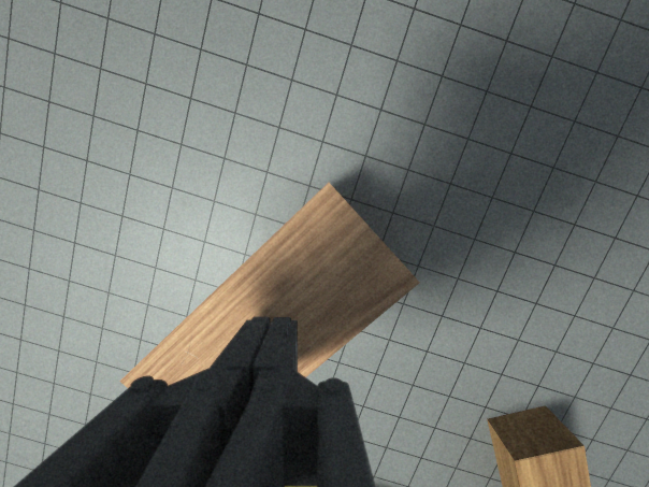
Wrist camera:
Q1. Work out how far point (x=472, y=242) is from the camera's viewpoint. No need to be exact. Write numbers in words.
A1. fourteen centimetres

Q2. depth of point (x=624, y=155)
No need to be exact. Write numbers in words.
A2. thirteen centimetres

Q3. Which is nearer in depth, point (x=632, y=320) or the block at (x=296, y=282)?
A3. the block at (x=296, y=282)

